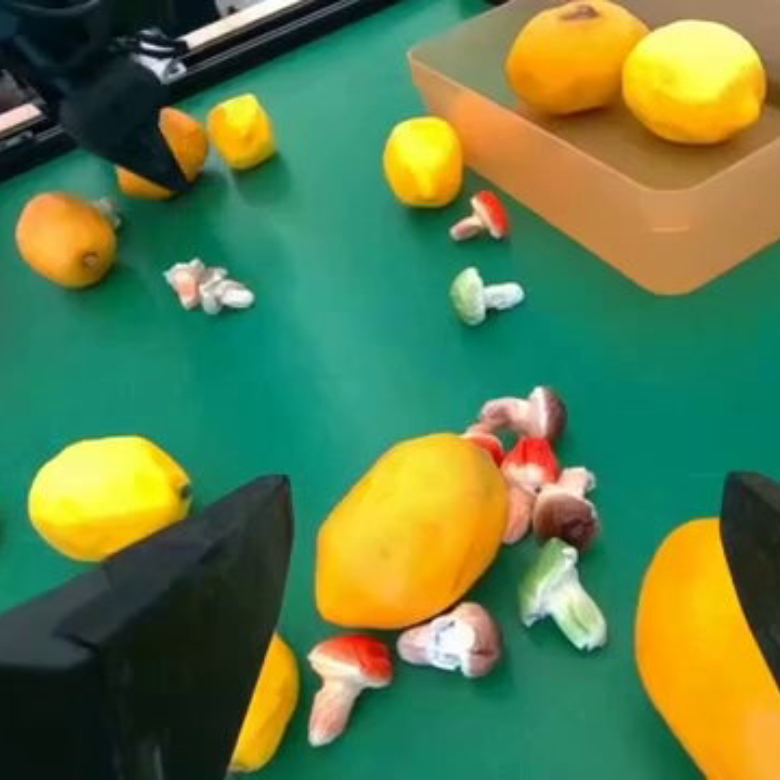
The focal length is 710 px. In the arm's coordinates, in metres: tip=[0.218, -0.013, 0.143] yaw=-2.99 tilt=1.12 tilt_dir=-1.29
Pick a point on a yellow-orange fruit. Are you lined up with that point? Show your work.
Yellow-orange fruit: pixel (412, 527)
Spot straight below the gripper: (603, 775)
Gap right in the picture ~ -0.049 m
Gap up in the picture ~ 0.064 m
Picture right, in the arm's axes = (cos(yaw), sin(yaw)) = (cos(-2.99), sin(-2.99)) = (-0.989, -0.151)
Picture up, in the arm's axes = (-sin(yaw), cos(yaw)) = (0.151, -0.989)
Move = gap right * picture right + gap up * picture up = -0.049 * (-0.989, -0.151) + 0.064 * (0.151, -0.989) = (0.058, -0.056) m
New position = tip + move = (0.218, -0.013) + (0.058, -0.056) = (0.276, -0.069) m
Length of the move = sqrt(0.058**2 + (-0.056)**2) = 0.081 m
Lined up (within 0.02 m)? 0.081 >= 0.02, so no
